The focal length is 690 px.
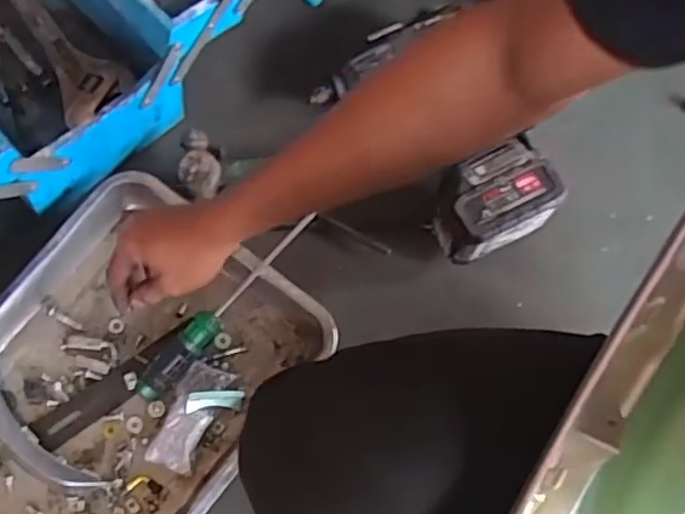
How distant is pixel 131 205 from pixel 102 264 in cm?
7.0

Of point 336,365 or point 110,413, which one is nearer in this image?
point 336,365

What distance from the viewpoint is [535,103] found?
438 millimetres

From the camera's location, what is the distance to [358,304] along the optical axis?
75.0 centimetres

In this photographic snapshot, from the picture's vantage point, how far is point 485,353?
1.445ft

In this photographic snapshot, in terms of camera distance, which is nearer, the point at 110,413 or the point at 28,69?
the point at 110,413

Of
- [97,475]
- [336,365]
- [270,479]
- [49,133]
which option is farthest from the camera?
[49,133]

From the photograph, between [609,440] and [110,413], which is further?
[110,413]

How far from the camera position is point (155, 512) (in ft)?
2.051

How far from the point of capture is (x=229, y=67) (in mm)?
794

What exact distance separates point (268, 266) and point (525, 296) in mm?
287

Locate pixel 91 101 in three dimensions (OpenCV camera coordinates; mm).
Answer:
(-279, -171, 758)

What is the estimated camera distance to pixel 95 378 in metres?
0.661

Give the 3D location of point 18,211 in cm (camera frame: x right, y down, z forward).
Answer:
(-33.6, -4.9, 68.5)

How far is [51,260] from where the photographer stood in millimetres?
654

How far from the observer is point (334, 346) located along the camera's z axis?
675 millimetres

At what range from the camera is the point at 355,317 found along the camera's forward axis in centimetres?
74.6

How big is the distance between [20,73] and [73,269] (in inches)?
9.45

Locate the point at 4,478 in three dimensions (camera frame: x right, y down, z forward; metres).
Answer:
(-0.330, 0.215, 0.610)

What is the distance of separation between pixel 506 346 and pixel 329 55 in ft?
1.543

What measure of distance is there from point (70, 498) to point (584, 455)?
1.555 feet

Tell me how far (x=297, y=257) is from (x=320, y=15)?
10.68 inches

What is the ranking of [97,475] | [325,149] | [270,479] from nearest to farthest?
1. [270,479]
2. [325,149]
3. [97,475]
